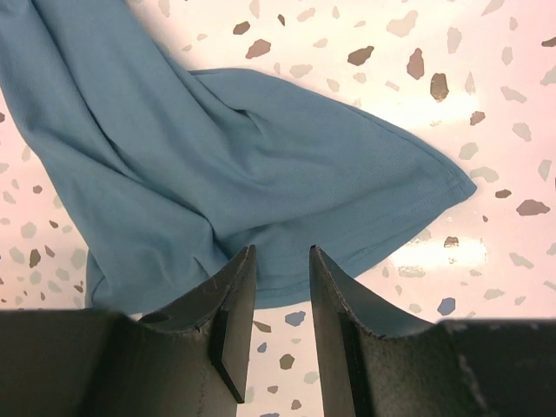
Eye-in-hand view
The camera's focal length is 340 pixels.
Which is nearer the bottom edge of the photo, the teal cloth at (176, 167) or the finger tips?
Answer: The finger tips are closer to the bottom edge than the teal cloth at (176, 167).
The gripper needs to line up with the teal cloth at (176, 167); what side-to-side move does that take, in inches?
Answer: Roughly 3.1 in to the left.
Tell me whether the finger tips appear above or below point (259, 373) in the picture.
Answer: The finger tips appear above point (259, 373) in the picture.
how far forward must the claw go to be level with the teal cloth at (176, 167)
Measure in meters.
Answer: Approx. 0.104 m.
